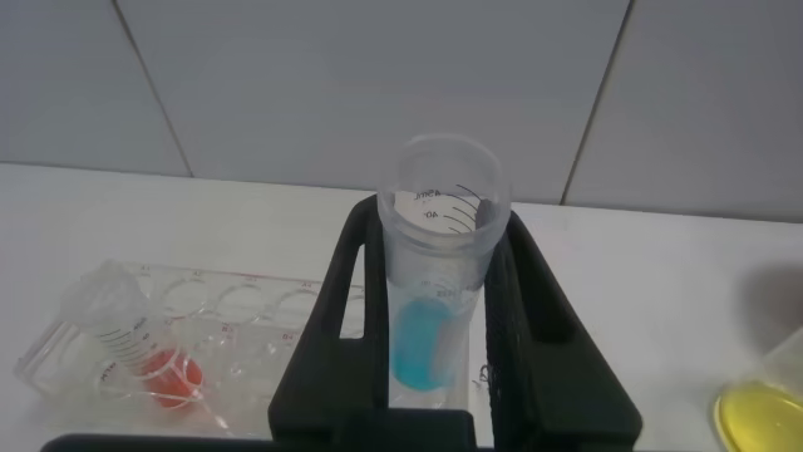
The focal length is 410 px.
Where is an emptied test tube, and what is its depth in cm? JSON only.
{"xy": [104, 303], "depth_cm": 18.6}
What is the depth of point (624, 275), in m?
0.344
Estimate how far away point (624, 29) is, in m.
0.294
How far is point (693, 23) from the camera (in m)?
0.285
